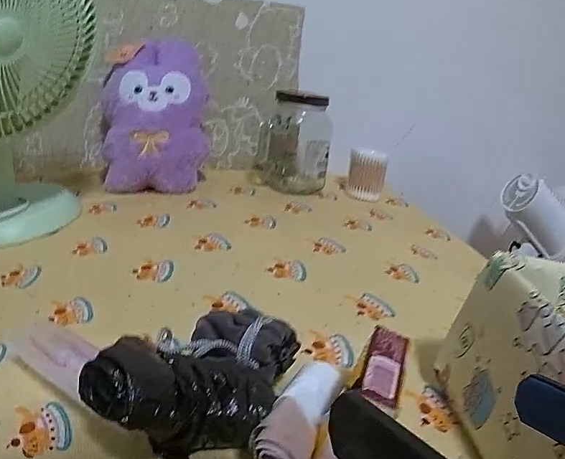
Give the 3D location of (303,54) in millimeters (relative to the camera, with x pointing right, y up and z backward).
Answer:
(43, 281, -667)

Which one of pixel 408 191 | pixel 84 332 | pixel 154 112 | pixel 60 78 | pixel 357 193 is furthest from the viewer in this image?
pixel 408 191

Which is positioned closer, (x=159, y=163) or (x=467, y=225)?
(x=159, y=163)

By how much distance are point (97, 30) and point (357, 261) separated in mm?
341

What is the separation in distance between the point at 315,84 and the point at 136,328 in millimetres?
533

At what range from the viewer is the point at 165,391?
162 mm

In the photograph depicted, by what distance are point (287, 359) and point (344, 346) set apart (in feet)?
0.240

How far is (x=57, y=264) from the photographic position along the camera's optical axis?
14.04 inches

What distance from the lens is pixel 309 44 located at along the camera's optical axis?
66.3cm

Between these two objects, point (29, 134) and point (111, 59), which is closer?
point (29, 134)

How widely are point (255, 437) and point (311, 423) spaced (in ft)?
0.102

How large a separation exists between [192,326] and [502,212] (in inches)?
33.48

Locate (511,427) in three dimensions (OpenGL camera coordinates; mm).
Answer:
(124, -89, -191)

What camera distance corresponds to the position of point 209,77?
636 millimetres

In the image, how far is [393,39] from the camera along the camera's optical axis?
70.0 cm

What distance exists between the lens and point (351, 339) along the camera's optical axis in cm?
30.8

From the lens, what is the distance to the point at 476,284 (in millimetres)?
242

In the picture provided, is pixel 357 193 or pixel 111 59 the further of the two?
pixel 357 193

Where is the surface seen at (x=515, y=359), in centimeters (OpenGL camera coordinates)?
(12.2, -5.6, -19.9)

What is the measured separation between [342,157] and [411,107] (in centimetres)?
16.6

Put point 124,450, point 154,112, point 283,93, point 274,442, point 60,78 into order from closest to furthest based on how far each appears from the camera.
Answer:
point 274,442
point 124,450
point 60,78
point 154,112
point 283,93

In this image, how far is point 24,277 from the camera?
12.94 inches

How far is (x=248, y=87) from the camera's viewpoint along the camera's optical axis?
660 millimetres
